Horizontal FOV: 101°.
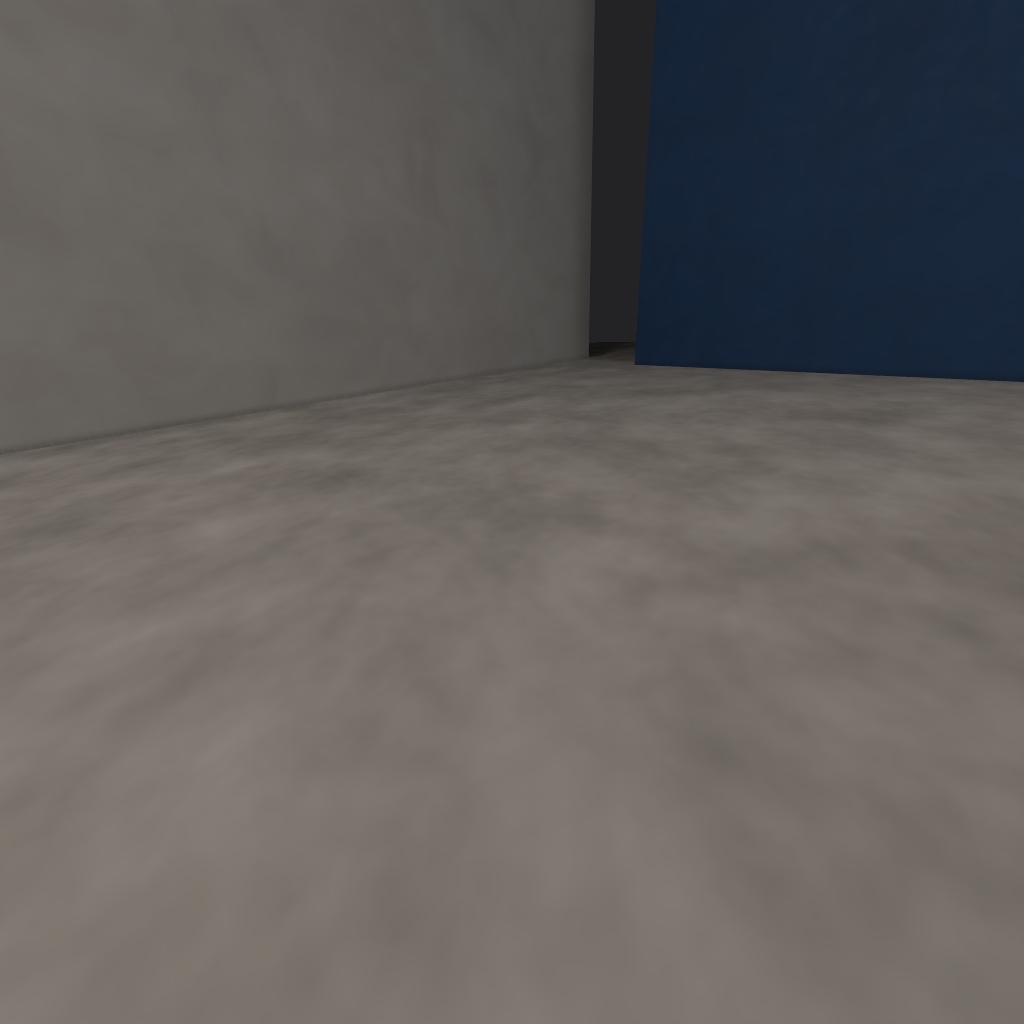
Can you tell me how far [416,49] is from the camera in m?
2.30

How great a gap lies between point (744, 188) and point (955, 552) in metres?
2.61

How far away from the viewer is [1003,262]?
1789mm

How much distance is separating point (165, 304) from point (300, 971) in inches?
100.01

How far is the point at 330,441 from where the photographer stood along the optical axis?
1614mm

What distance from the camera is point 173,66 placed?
5.735 feet

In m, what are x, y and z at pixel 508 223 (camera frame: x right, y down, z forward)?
(-0.025, -2.042, 2.970)

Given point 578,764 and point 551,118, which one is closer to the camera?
point 578,764

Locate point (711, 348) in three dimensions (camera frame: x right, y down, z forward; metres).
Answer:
(1.324, -1.085, 2.784)

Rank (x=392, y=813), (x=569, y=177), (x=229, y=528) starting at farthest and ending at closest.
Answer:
1. (x=569, y=177)
2. (x=229, y=528)
3. (x=392, y=813)

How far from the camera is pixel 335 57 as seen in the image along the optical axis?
2085 mm

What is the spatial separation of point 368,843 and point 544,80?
407.0 cm

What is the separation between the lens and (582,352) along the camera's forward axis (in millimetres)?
3833

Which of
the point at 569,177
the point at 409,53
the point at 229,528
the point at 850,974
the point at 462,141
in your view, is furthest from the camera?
the point at 569,177

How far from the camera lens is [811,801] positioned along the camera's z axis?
362mm

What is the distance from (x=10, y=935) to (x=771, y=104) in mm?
3518

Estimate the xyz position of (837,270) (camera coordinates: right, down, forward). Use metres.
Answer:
(1.701, -1.262, 2.193)

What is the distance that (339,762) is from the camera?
0.42 m

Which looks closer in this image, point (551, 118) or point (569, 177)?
point (551, 118)

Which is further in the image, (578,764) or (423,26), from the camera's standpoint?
(423,26)

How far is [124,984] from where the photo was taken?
0.28 m

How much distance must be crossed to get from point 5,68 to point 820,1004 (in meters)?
3.00

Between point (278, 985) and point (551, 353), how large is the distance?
3738mm
